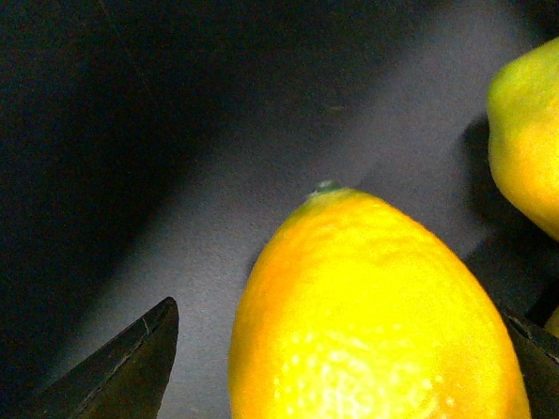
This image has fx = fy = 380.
<question>distance from fingertips to the bright yellow lemon near (366, 318)?
a: 1.1 in
b: 2.1 in
c: 1.5 in
d: 0.8 in</question>
<answer>c</answer>
